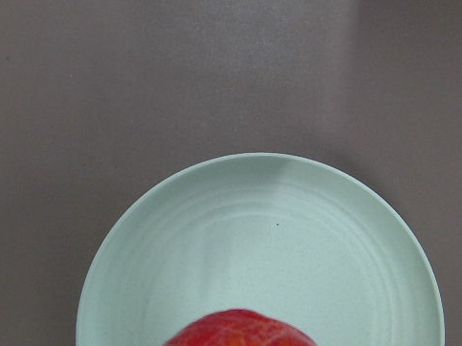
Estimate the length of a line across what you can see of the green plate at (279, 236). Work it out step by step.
Real size ~ 22.3 cm
Edges: (84, 286), (436, 286)
Size in pixels = 436 - 84 = 352 px
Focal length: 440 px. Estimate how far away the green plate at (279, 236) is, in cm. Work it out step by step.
Depth = focal length * real size / size in pixels = 440 * 22.3 / 352 = 27.9 cm
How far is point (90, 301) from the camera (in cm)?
27.6
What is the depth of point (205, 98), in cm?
30.8
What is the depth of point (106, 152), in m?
0.305
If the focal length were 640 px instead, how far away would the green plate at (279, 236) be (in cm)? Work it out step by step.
Depth = focal length * real size / size in pixels = 640 * 22.3 / 352 = 40.5 cm
